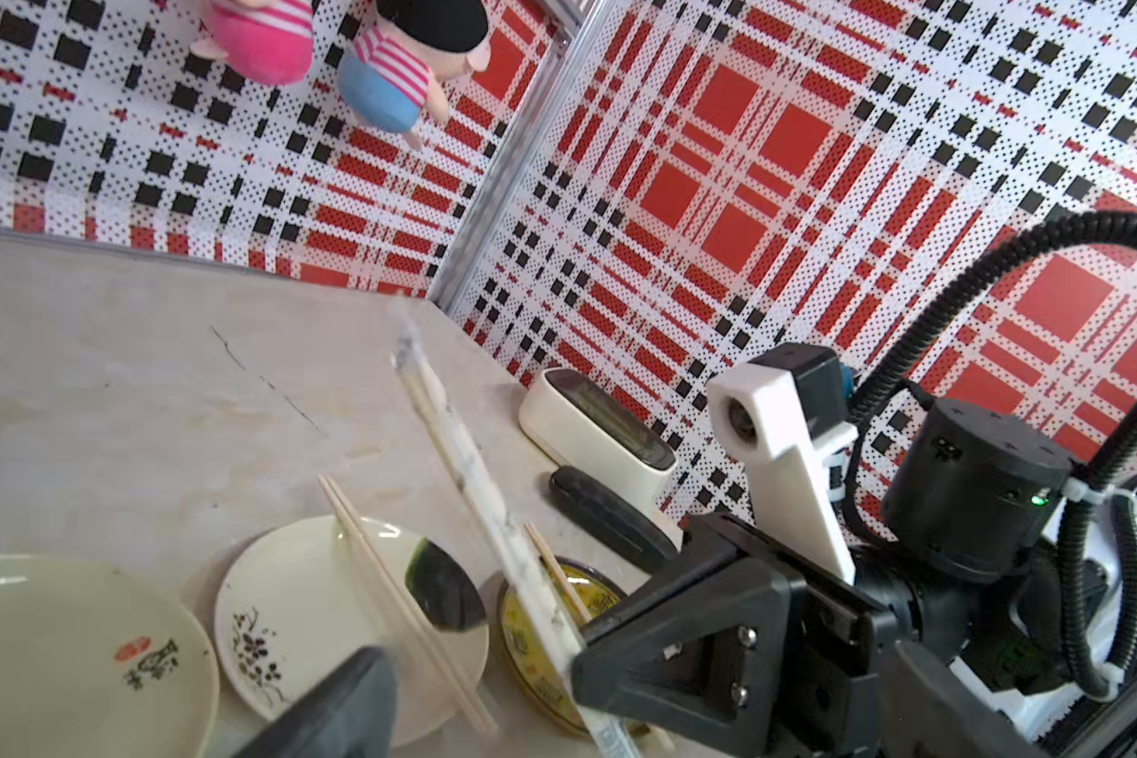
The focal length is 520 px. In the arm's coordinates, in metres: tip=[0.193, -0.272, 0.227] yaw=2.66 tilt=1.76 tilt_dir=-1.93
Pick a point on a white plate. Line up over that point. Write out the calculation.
White plate: at (49, 674)
Spot straight below the gripper: below the picture
Error right in the picture ≈ -0.160 m
Error up in the picture ≈ 0.101 m
Picture right, in the arm's axes = (cos(yaw), sin(yaw)) = (cos(2.66), sin(2.66)) = (-0.886, 0.463)
Picture up, in the arm's axes = (-sin(yaw), cos(yaw)) = (-0.463, -0.886)
Move = error right × picture right + error up × picture up = -0.160 × (-0.886, 0.463) + 0.101 × (-0.463, -0.886) = (0.095, -0.164) m
New position = tip + move = (0.193, -0.272) + (0.095, -0.164) = (0.288, -0.436) m
Distance to move = √(0.095² + (-0.164)²) = 0.190 m
Lined up already (within 0.02 m)? 0.190 ≥ 0.02, so no
